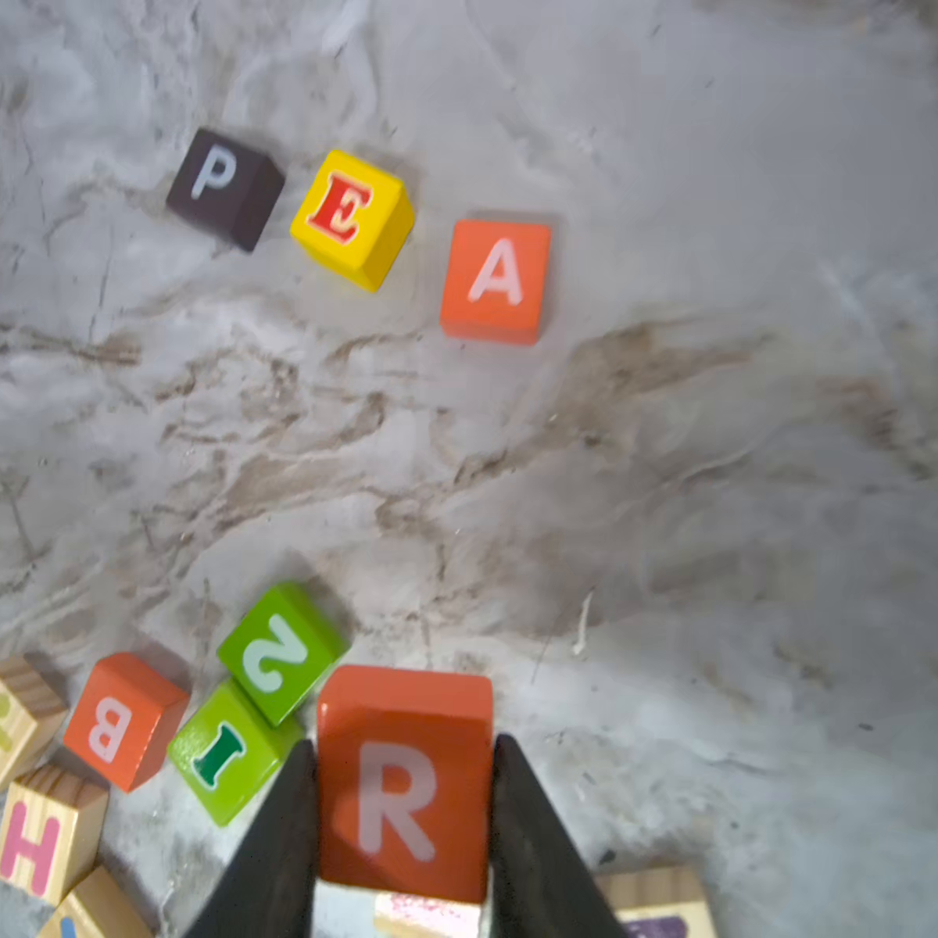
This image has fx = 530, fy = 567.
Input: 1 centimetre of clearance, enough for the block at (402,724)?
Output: no
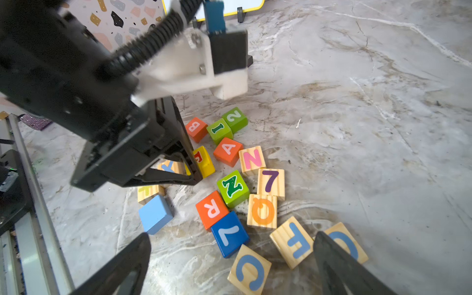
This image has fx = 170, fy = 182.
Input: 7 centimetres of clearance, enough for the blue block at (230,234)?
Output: yes
